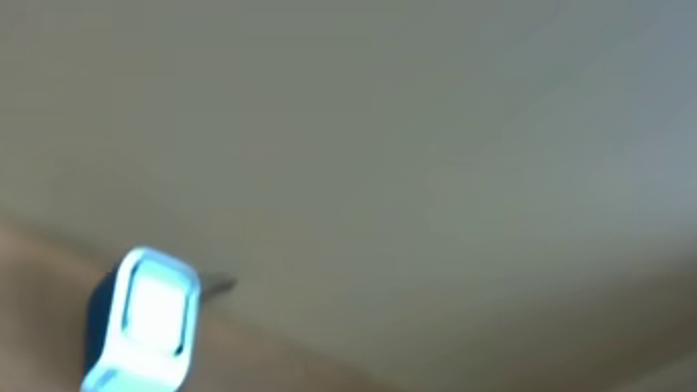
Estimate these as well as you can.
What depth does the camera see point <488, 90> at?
62.4 centimetres

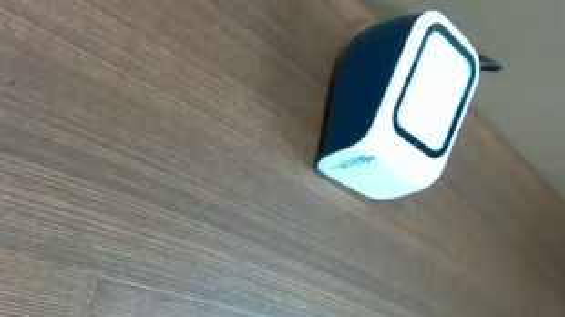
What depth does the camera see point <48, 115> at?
30.1 centimetres

